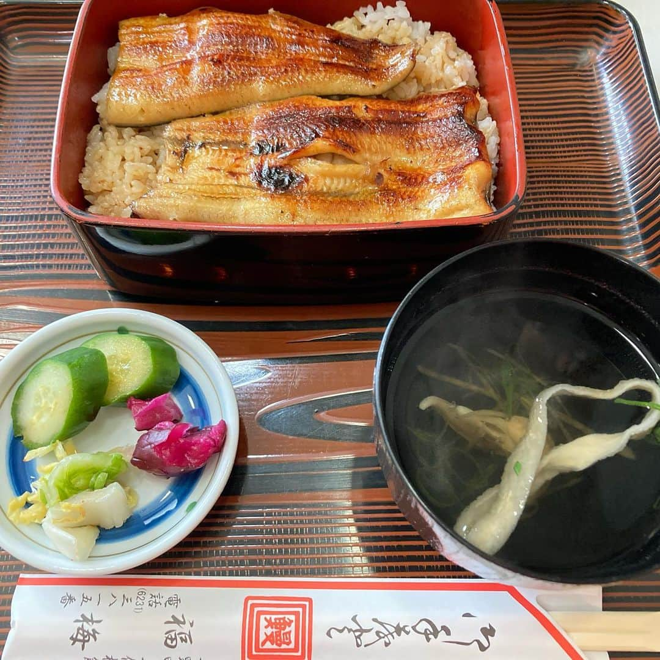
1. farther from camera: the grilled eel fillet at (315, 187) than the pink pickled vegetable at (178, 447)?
Yes.
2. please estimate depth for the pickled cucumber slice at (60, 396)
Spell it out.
Thirty-one centimetres.
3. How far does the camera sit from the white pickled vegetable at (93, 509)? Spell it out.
Thirty centimetres.
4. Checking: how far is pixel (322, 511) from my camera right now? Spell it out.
Thirty-two centimetres.
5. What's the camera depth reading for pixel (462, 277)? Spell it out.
Thirty centimetres.
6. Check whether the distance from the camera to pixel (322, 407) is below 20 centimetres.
No.
